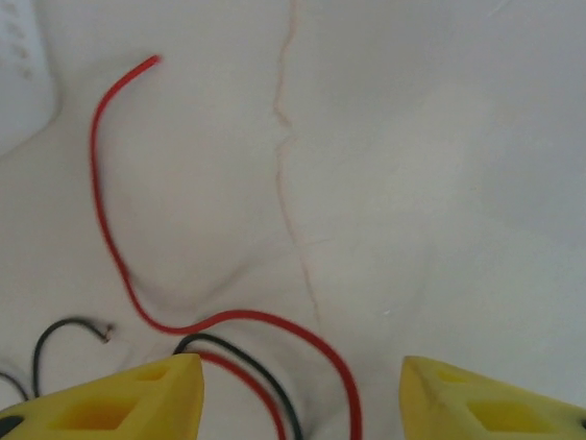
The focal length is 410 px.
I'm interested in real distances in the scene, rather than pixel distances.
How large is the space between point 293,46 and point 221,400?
14.3 centimetres

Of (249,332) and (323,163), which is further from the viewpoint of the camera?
(249,332)

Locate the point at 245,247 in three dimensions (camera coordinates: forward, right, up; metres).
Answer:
(0.160, -0.018, -0.011)

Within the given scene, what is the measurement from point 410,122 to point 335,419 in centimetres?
10.6

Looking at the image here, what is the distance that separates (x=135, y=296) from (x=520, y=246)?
163mm

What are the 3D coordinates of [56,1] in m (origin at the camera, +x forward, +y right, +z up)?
(0.207, -0.118, 0.109)

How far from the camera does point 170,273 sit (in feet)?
0.594

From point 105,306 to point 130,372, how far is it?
0.139 meters

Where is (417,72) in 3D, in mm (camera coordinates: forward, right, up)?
(125, 38, 45)

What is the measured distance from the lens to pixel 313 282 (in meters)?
0.147

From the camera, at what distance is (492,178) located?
0.116m

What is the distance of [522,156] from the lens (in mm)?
112

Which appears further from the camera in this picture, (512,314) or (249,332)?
(249,332)

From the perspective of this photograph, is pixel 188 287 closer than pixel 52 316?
Yes

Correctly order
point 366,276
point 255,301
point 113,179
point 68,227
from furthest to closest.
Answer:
point 68,227 → point 113,179 → point 255,301 → point 366,276

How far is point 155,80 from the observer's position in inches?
6.99

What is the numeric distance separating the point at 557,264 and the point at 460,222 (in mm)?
27

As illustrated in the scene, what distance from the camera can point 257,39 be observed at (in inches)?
5.97

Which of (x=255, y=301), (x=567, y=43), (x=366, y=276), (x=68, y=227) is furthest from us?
(x=68, y=227)

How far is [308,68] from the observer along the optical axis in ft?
0.467

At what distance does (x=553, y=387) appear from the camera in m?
0.112

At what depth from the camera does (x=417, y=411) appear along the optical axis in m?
0.082

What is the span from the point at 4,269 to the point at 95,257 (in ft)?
0.297
